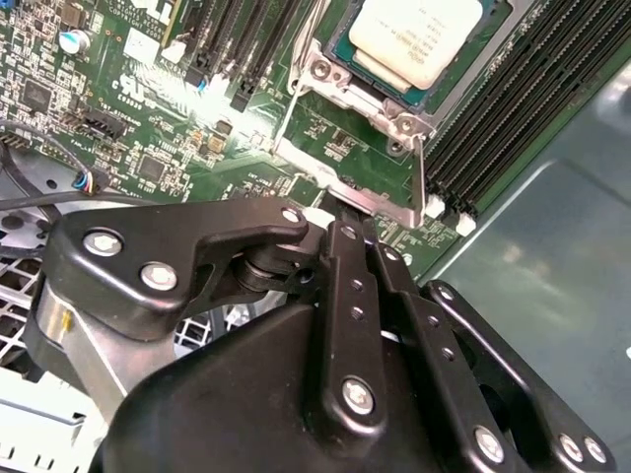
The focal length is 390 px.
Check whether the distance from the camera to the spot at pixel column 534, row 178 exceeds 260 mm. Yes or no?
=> no
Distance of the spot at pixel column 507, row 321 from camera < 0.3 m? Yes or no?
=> yes
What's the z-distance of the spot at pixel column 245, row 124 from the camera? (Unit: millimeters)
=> 187 mm
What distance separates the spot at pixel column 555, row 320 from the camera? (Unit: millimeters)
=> 148 mm
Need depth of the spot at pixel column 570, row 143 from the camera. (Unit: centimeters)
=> 18.0 cm
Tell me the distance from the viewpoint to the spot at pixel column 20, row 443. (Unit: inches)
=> 7.4 in
